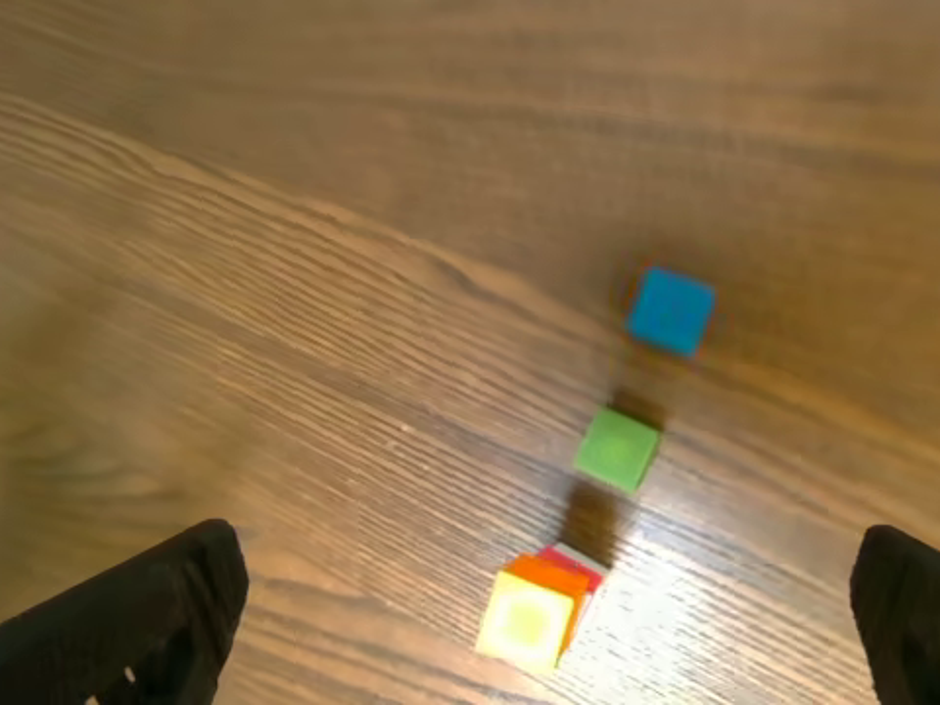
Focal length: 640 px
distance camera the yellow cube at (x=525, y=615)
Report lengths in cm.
Close to 20.6 cm.
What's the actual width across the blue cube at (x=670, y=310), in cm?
3.2 cm, roughly.
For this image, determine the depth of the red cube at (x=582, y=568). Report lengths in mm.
The depth is 242 mm.
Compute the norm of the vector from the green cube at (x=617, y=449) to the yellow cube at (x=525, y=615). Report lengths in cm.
About 7.4 cm, straight-line.
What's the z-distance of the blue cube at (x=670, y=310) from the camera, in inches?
I'd estimate 10.0 in.
